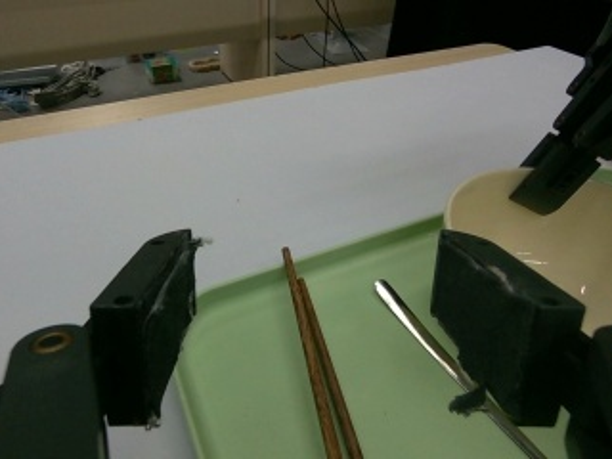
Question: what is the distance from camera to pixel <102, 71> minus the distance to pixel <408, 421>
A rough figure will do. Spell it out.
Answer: One hundred ninety-two centimetres

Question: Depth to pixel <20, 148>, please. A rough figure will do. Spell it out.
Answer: Thirty-five centimetres

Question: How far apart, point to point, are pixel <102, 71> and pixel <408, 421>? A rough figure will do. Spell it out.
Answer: Two hundred forty-one centimetres

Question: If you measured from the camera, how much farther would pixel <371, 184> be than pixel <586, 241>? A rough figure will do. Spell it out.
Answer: Nine centimetres

